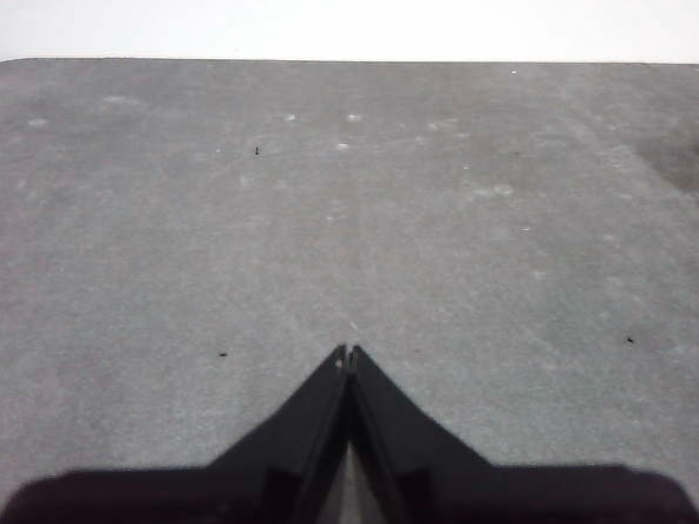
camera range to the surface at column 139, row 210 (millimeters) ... 387
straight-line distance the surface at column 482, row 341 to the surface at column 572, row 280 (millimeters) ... 87
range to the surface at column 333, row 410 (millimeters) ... 102
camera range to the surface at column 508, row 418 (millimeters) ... 248
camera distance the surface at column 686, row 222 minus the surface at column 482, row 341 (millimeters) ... 105
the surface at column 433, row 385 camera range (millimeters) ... 263
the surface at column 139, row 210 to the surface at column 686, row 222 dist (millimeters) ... 396
